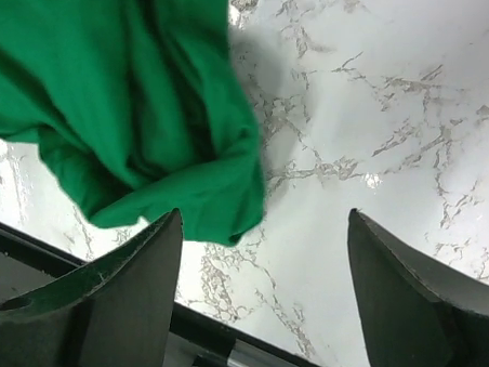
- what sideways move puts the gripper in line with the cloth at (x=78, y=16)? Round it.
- 9 cm to the left
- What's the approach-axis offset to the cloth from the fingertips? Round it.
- ~10 cm
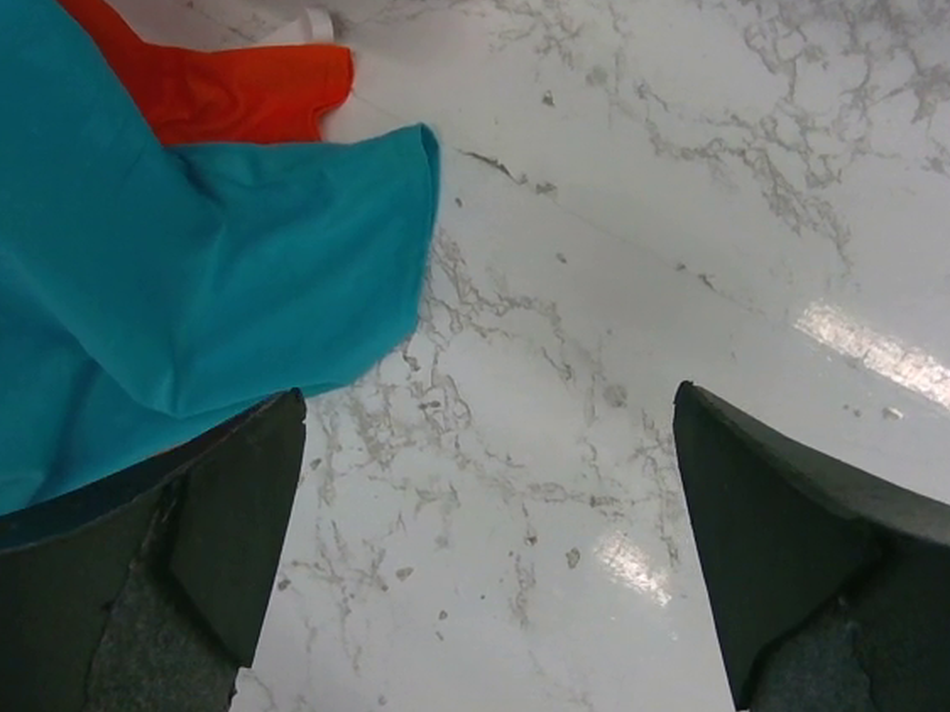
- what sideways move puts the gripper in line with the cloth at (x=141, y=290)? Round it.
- 21 cm to the left
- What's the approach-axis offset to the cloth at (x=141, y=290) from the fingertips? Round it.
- ~19 cm
